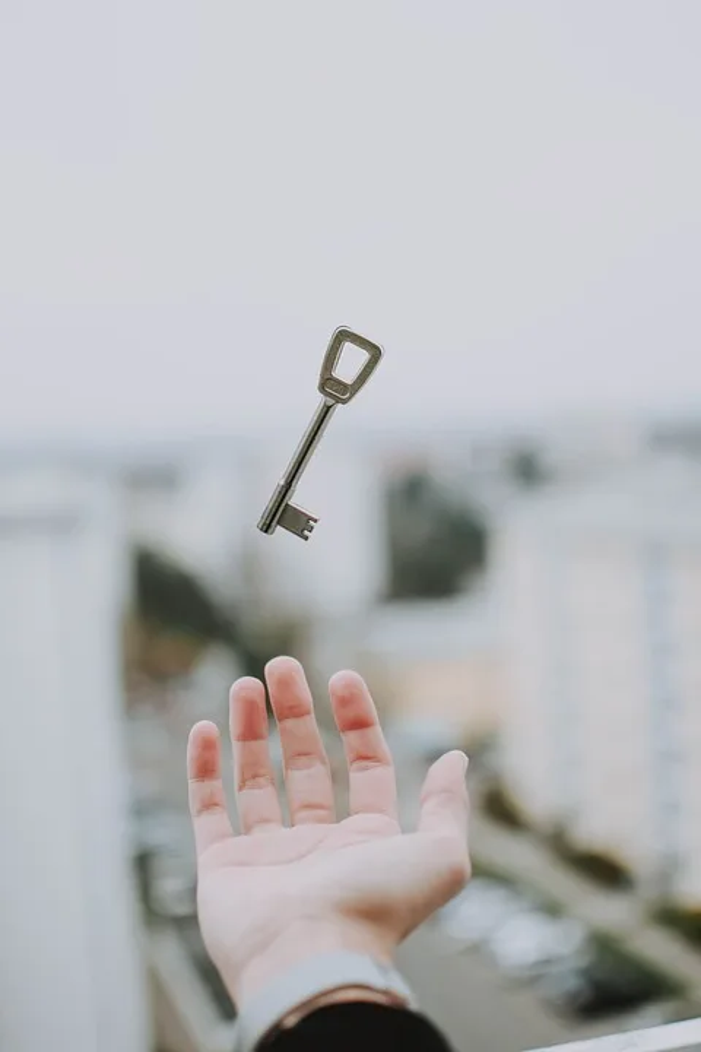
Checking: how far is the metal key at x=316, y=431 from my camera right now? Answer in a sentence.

I'd estimate 0.579 m.

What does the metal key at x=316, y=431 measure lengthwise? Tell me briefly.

0.076 m or so.

